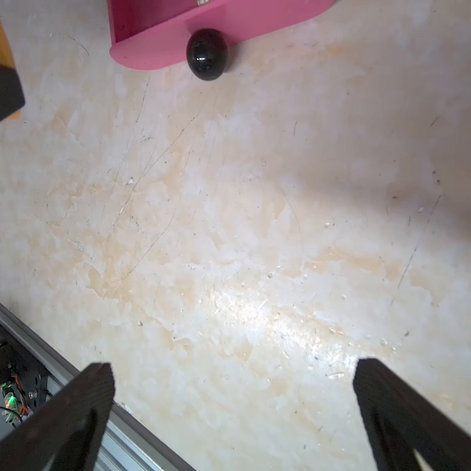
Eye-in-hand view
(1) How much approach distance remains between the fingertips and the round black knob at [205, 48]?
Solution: ~15.8cm
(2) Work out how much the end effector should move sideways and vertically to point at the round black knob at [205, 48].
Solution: left: 1.8cm, up: 11.3cm
